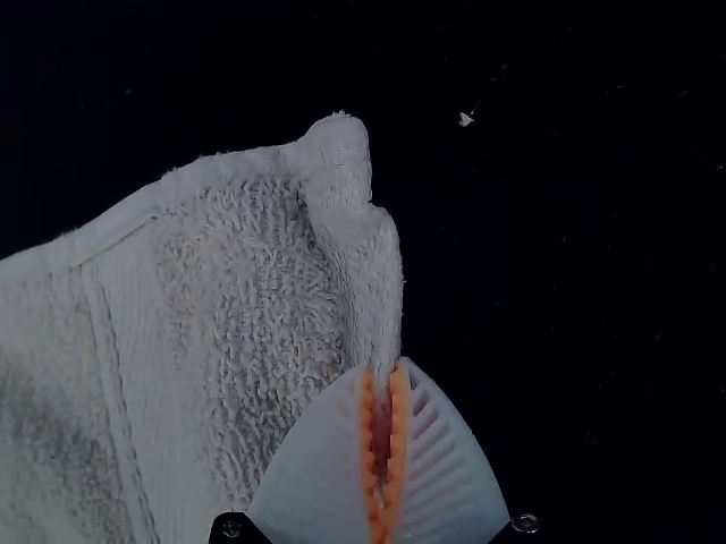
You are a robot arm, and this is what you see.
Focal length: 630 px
Q1. What's the range from the camera to the spot at pixel (22,285) (centimeters)?
A1. 14.9

Q2. What is the depth value of the spot at pixel (346,115) (centimeters)?
A2. 11.6

Q3. Give me the range from the camera to the spot at pixel (55,326). Answer in centimeters.
A3. 14.5

Q4. How much is the distance from the spot at pixel (191,339) to the spot at pixel (349,207) (centimeters)?
A4. 4.7

Q5. Is the gap between the camera and the spot at pixel (349,207) smaller than 5 cm?
A5. no

Q6. How far off is the spot at pixel (191,339) from whoever took this picture (centimeters)?
A6. 13.1

